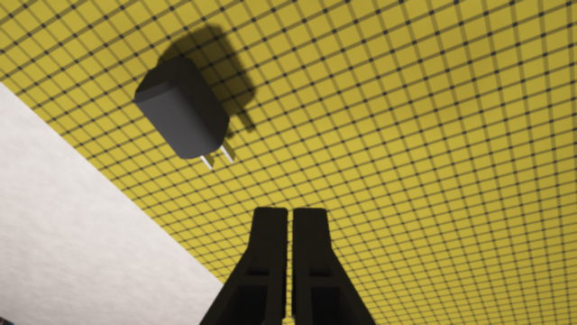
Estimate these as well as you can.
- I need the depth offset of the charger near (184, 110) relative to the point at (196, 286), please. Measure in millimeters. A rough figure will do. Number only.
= -1706
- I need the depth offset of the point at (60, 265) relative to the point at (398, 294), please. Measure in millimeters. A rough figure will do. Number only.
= 1525
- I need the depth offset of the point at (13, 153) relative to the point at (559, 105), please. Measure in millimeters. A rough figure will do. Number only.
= 1168
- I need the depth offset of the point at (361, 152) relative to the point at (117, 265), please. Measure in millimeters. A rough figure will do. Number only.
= -1585
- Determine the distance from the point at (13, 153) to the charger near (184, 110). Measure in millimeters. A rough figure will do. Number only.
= 1491
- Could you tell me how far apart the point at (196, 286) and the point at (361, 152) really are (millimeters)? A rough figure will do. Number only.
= 1830
